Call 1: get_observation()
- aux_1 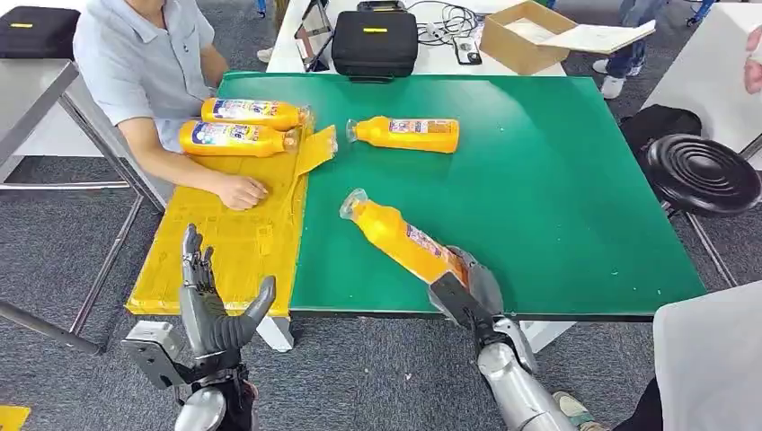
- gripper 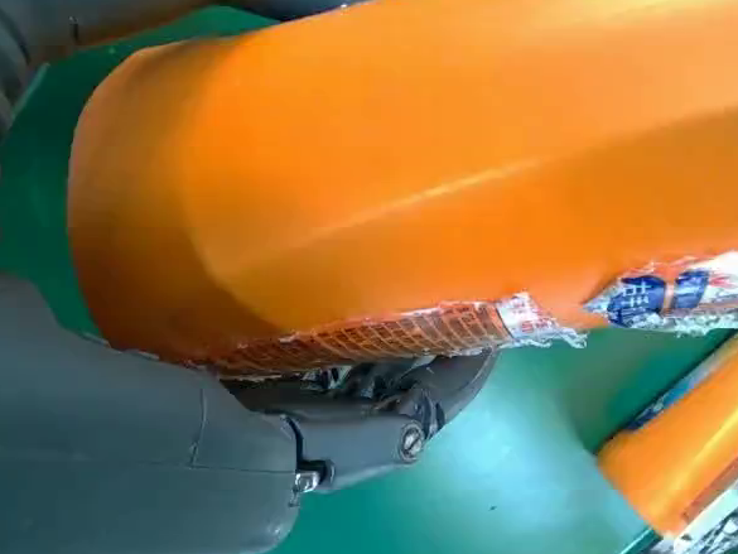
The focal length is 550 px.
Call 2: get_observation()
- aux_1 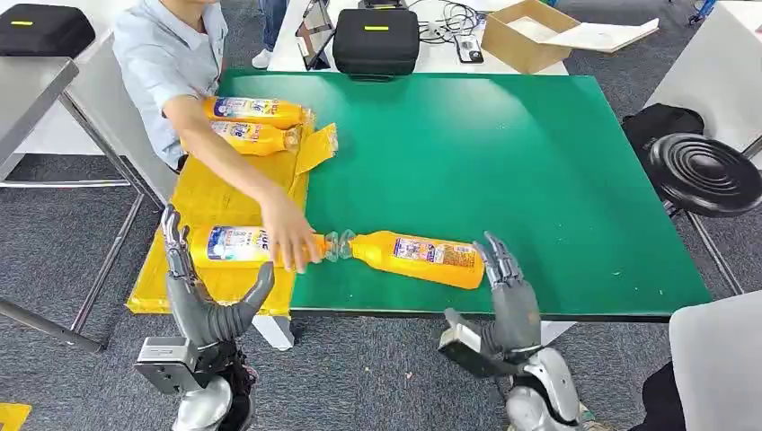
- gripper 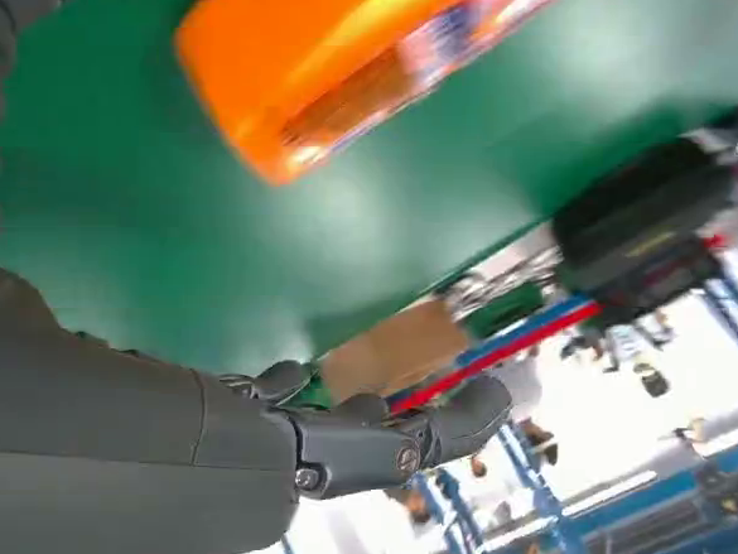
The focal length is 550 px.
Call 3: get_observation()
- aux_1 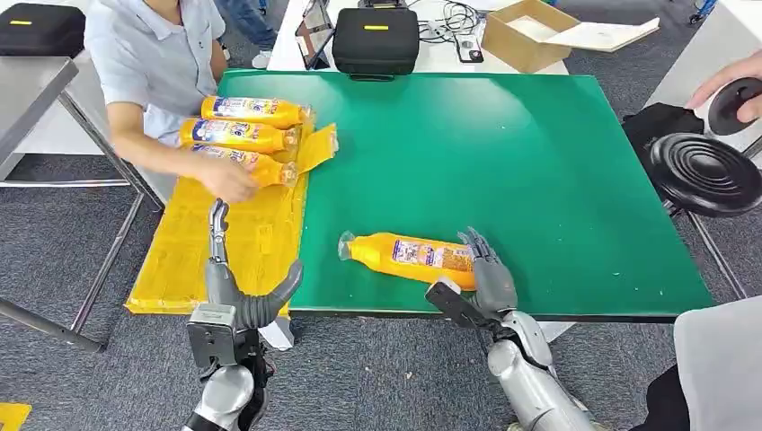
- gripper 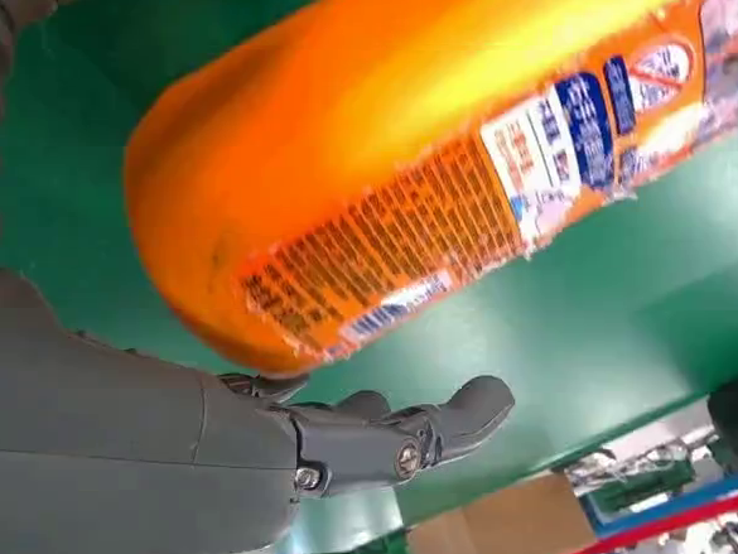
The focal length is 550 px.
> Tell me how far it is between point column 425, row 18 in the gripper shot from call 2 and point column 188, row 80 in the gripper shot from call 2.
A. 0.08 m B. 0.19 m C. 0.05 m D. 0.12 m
D. 0.12 m
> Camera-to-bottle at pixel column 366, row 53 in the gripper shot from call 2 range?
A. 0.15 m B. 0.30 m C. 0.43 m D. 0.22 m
D. 0.22 m
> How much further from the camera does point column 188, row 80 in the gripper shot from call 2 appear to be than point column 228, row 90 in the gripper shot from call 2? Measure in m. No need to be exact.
0.04 m
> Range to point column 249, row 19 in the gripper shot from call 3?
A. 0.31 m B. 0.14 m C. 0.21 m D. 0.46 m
B. 0.14 m
